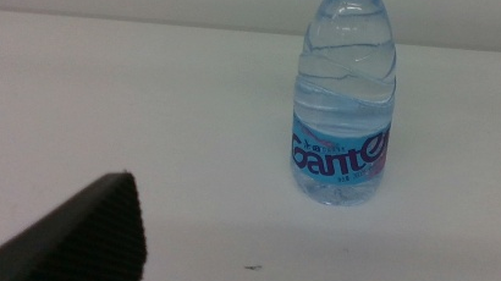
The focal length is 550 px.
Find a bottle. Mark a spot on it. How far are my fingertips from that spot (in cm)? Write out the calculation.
Where the fingertips would meet: at (348, 221), depth ≈ 11.9 cm
Bottle: at (345, 81), depth ≈ 33.0 cm
Forward = object depth - fingertip depth = 33.0 - 11.9 = 21.1 cm
Right of the fingertips ≈ 1.1 cm
Down from the fingertips ≈ -2.7 cm
Straight-line distance = √(forward² + right² + down²) = √(21.1² + 1.1² + (-2.7)²) = 21.3 cm
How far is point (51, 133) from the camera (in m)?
0.424
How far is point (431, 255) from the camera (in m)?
0.352
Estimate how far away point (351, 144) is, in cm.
34.2
